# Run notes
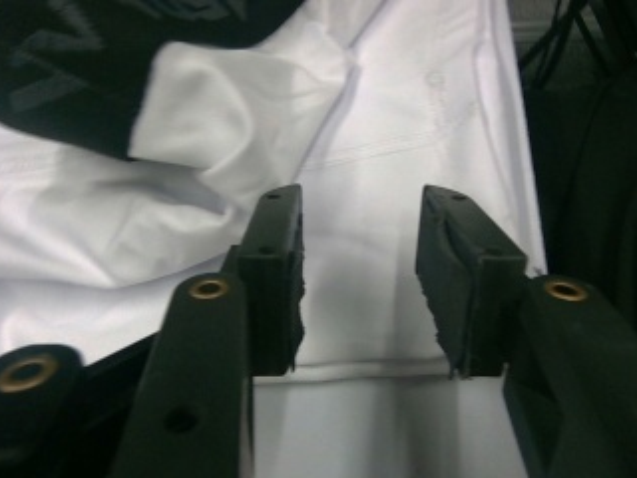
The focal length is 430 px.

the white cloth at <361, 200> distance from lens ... 12 cm.
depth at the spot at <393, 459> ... 10 cm.
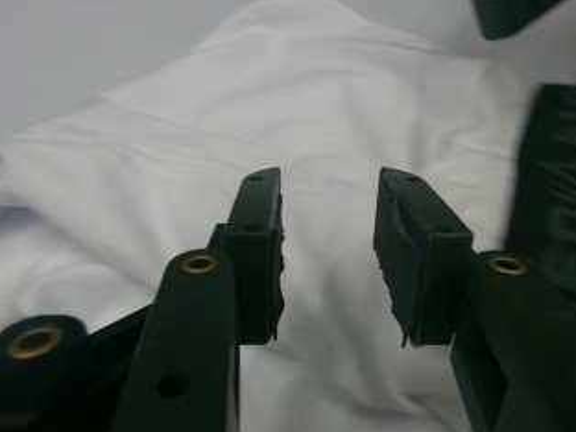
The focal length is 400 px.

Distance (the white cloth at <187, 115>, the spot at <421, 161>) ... 11 cm.
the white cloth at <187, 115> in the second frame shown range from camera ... 20 cm.
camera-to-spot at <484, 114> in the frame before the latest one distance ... 13 cm.
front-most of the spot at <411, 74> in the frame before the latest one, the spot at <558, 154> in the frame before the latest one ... The spot at <411, 74> in the frame before the latest one.
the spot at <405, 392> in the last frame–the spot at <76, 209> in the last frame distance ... 14 cm.
